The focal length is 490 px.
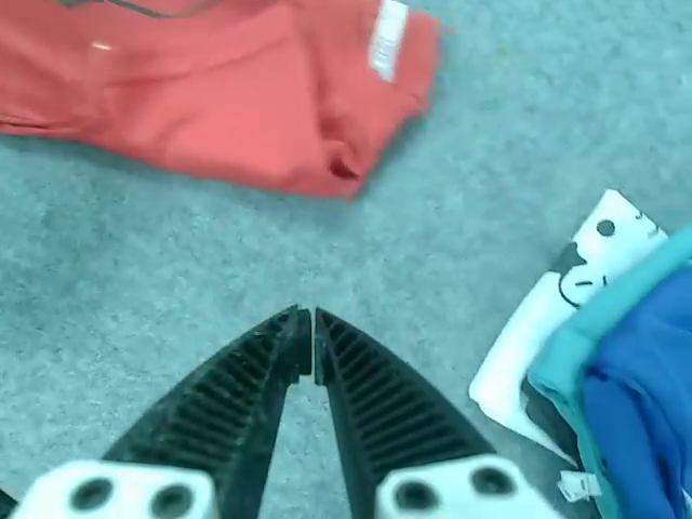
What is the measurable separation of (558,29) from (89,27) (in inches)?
9.97

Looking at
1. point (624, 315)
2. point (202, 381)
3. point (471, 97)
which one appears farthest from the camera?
point (471, 97)

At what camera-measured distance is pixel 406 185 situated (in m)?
0.277

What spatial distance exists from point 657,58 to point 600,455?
0.220m

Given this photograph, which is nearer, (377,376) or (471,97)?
(377,376)

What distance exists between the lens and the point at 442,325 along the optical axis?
28.6 centimetres

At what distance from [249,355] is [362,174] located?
0.172 meters

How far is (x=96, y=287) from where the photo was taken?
27.1 centimetres

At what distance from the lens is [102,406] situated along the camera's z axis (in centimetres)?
27.8

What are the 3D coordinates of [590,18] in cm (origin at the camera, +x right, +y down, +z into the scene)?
(14.0, -13.2, 27.6)

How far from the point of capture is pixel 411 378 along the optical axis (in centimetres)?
10.4

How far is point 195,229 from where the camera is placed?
0.272 metres

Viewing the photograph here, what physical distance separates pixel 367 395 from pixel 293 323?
0.116ft

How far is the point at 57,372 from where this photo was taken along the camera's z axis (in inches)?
10.80

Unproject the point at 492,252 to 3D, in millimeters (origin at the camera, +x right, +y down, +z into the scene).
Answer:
(88, -1, 284)

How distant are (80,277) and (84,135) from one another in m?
0.076

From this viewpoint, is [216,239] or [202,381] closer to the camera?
[202,381]

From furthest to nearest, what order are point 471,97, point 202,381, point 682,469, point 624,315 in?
point 471,97 > point 624,315 > point 682,469 > point 202,381

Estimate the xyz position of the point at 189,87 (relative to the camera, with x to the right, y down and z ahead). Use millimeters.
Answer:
(-80, -90, 263)

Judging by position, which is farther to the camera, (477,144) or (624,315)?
(477,144)

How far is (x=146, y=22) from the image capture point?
0.850 feet

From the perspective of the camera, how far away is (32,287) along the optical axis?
26.9 cm

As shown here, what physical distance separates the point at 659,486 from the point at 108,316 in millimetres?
285
